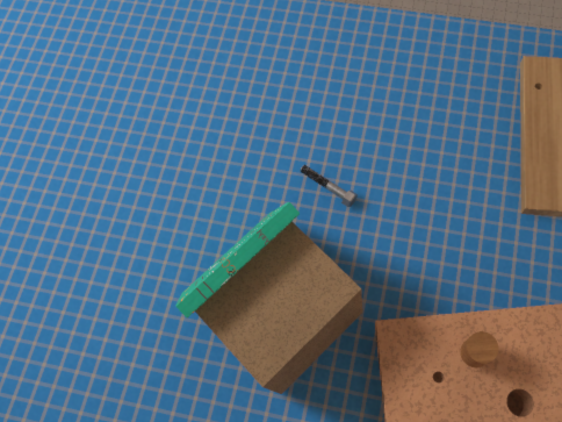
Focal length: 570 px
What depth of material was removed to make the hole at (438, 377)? Around 0.008 metres
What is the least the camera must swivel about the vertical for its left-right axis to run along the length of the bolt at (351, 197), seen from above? Around 38 deg
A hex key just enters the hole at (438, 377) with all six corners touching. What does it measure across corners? Around 0.006 metres
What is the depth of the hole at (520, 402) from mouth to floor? Around 0.022 metres
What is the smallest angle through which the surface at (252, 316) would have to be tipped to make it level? Around 0 deg
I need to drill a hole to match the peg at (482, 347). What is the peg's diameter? Around 0.016 metres
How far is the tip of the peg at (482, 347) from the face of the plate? Around 0.023 metres
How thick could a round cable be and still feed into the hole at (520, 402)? Around 0.014 metres
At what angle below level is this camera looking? Around 68 deg
